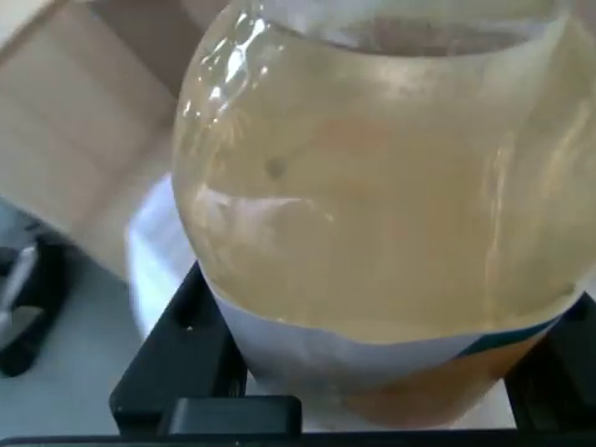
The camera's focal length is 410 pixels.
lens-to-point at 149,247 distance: 45 centimetres
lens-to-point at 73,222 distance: 73 centimetres
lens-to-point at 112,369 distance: 139 centimetres
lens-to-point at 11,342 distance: 153 centimetres
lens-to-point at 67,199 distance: 73 centimetres
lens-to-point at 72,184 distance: 72 centimetres
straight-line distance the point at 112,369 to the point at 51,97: 103 centimetres
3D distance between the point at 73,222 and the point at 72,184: 7 centimetres
